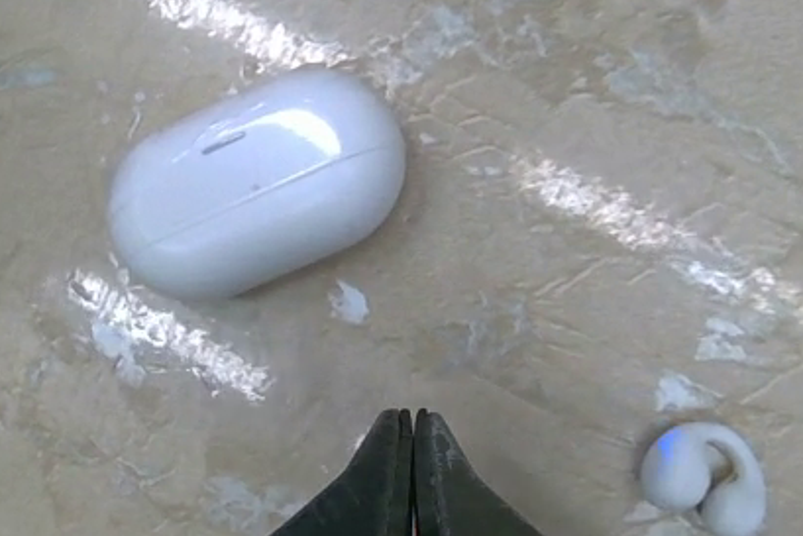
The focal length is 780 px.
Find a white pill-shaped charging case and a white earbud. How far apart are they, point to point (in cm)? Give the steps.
White pill-shaped charging case: at (281, 175), depth ≈ 15.7 cm
White earbud: at (692, 456), depth ≈ 16.3 cm
Difference in the image plane ≈ 10.3 cm
Depth difference = 16.3 − 15.7 = 0.6 cm
Total distance = √(difference in the image plane² + depth difference²) = √(10.3² + 0.6²) = 10.3 cm
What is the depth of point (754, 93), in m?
0.17
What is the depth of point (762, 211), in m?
0.17
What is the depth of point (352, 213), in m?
0.16
